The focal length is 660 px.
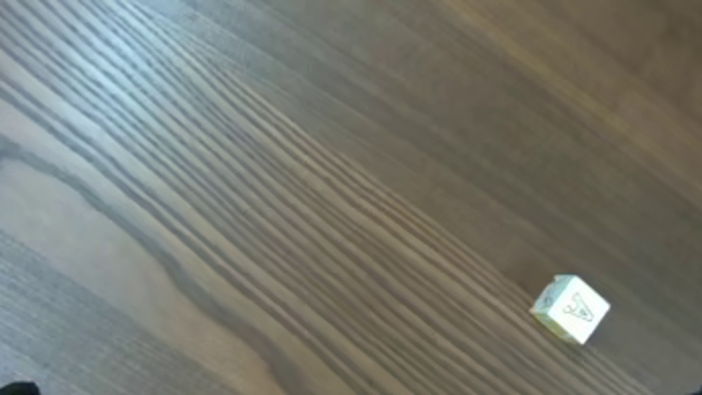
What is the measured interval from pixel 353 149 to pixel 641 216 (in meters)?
0.201

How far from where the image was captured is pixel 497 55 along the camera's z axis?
0.435 meters

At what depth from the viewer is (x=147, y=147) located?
1.294ft

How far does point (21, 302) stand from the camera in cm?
37.4

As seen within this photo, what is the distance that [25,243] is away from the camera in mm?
378

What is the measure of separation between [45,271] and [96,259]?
28 mm

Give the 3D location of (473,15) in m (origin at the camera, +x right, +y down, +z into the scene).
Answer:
(0.082, -0.122, 0.436)

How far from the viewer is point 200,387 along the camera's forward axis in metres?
0.383

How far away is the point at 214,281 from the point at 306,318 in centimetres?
5.8

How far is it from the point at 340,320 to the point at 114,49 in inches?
8.32

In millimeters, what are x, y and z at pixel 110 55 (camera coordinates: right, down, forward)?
(-143, -85, 397)

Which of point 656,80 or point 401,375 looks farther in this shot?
point 656,80

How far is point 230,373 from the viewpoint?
386mm

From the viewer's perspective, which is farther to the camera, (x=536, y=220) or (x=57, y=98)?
(x=536, y=220)

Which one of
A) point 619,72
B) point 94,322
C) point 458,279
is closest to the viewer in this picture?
point 94,322

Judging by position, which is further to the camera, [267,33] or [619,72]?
[619,72]

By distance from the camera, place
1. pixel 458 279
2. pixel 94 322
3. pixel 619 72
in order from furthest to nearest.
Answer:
pixel 619 72
pixel 458 279
pixel 94 322

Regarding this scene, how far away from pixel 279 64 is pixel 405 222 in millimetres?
126

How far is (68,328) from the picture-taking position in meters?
0.376

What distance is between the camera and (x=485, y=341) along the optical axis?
411mm

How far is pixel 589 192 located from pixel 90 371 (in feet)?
1.067

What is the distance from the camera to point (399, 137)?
1.372ft

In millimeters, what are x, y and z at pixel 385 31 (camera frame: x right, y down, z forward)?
(23, -107, 425)
